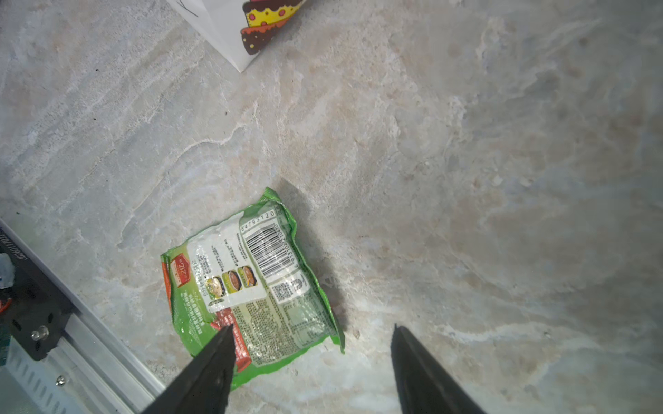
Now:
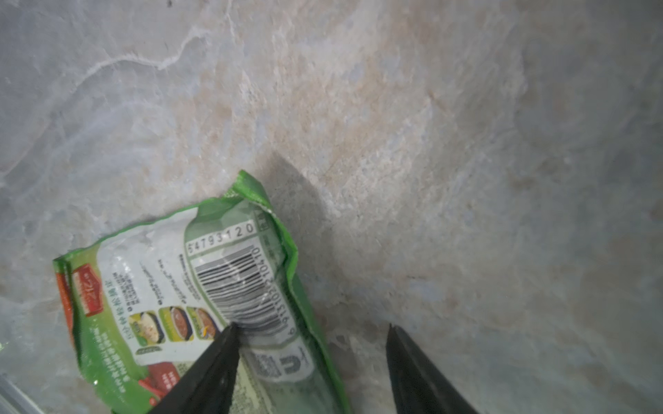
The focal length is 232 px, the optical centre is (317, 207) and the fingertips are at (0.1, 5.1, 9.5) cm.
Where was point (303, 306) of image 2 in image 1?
[302, 256]
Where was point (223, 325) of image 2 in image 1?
[258, 274]
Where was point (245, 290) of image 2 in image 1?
[271, 245]
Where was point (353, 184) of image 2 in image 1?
[323, 189]
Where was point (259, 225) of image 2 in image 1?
[276, 212]
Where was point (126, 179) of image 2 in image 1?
[203, 203]
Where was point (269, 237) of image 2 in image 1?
[282, 219]
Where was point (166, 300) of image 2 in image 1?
[225, 268]
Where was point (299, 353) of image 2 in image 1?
[301, 278]
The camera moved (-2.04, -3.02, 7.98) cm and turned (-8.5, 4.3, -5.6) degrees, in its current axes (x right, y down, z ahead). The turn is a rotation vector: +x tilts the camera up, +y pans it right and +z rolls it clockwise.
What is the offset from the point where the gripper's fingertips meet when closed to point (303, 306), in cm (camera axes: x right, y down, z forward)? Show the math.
Match in image 1: (302, 256)
Lens distortion: small
Corrected for the turn = (302, 256) rotated by (8.5, -4.3, 5.6) degrees = (282, 219)
Shift in y = 219 - 306 = -87 px
Pixels from centre = 219 - 207 = 12 px
Depth = (focal length * move down - pixels from centre * move ahead) / shift = (232 * (-3.02) - 12 * 7.98) / (-87) = (-700.64 - 95.76) / (-87) = -796.4 / (-87) = 9.2 cm
Right of the camera ~ -0.5 cm
Down from the camera ~ 3.6 cm
Offset = (right, down, depth) - fingertips = (-0.5, 3.6, 9.2) - (0.1, 5.1, 9.5) = (-0.6, -1.5, -0.3) cm
Would the fingertips close on that exact spot? maybe
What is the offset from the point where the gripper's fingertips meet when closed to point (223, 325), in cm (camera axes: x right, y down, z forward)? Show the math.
Match in image 1: (258, 274)
Lens distortion: small
Corrected for the turn = (258, 274) rotated by (8.5, -4.3, 5.6) degrees = (236, 232)
Shift in y = 232 - 325 = -93 px
Pixels from centre = 232 - 207 = 25 px
Depth = (focal length * move down - pixels from centre * move ahead) / shift = (232 * (-3.02) - 25 * 7.98) / (-93) = (-700.64 - 199.5) / (-93) = -900.14 / (-93) = 9.7 cm
Right of the camera ~ -3.9 cm
Down from the camera ~ 4.6 cm
Offset = (right, down, depth) - fingertips = (-3.9, 4.6, 9.7) - (0.1, 5.1, 9.5) = (-4.0, -0.5, 0.2) cm
Would the fingertips close on that exact spot? maybe
